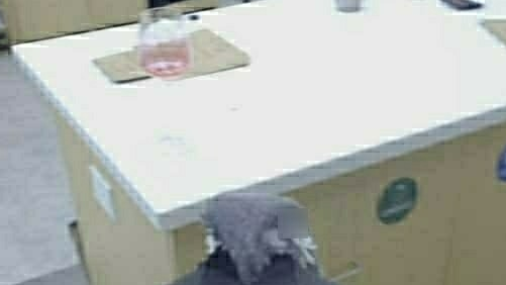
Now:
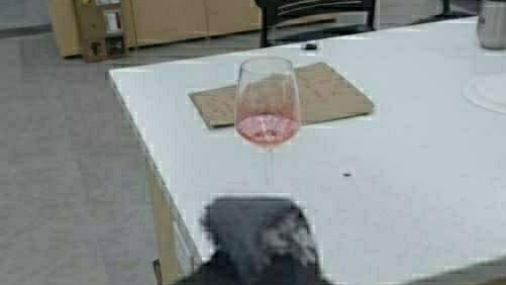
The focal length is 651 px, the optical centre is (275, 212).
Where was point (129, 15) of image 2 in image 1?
[12, 12]
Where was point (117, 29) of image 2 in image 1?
[0, 26]
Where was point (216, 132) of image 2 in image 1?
[119, 86]
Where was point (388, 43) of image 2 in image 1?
[261, 11]
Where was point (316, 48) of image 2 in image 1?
[199, 18]
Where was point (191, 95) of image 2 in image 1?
[94, 60]
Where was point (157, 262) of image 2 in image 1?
[73, 223]
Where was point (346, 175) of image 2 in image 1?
[234, 109]
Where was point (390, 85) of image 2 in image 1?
[264, 42]
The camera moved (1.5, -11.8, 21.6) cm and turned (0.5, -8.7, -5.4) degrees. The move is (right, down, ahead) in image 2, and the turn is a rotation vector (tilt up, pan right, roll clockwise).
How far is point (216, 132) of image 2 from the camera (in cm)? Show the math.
In image 1: (119, 86)
Lens distortion: small
Corrected for the turn = (119, 86) rotated by (-0.5, 8.7, 5.4) degrees = (233, 86)
Shift in y = 86 − 132 = -46 px
Pixels from centre = 86 − 212 = -126 px
Depth = (focal length × move down − pixels from centre × move ahead) ÷ shift = (651 × (-11.8) − (-126) × 21.6) ÷ (-46) = (-7681.8 − (-2721.6)) ÷ (-46) = -4960.2 ÷ (-46) = 107.8 cm
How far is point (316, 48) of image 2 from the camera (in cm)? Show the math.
In image 1: (199, 18)
Lens distortion: small
Corrected for the turn = (199, 18) rotated by (-0.5, 8.7, 5.4) degrees = (316, 23)
Shift in y = 23 − 48 = -25 px
Pixels from centre = 23 − 212 = -189 px
Depth = (focal length × move down − pixels from centre × move ahead) ÷ shift = (651 × (-11.8) − (-189) × 21.6) ÷ (-25) = (-7681.8 − (-4082.4)) ÷ (-25) = -3599.4 ÷ (-25) = 144.0 cm
